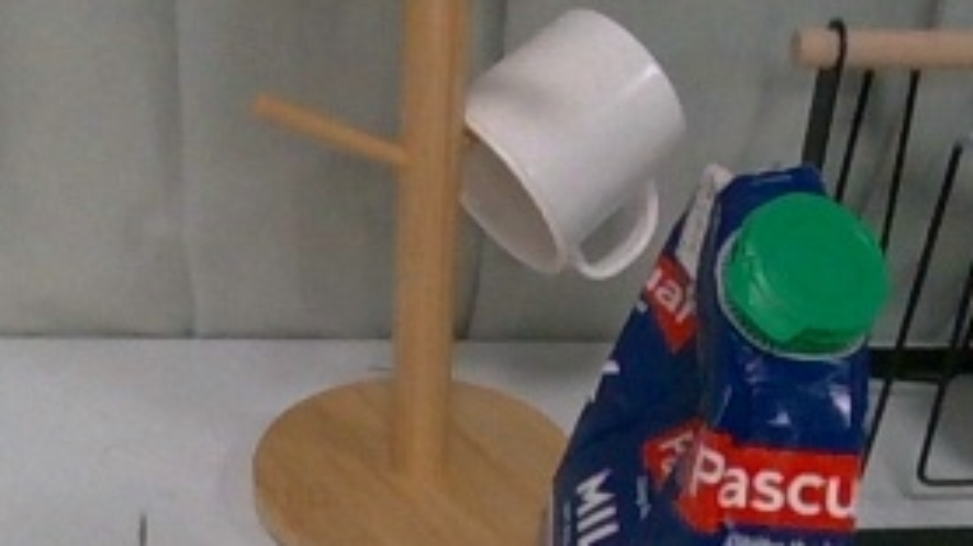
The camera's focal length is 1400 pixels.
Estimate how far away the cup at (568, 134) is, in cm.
49.0
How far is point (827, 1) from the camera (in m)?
0.543
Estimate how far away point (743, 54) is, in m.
0.543
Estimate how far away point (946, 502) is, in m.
0.536
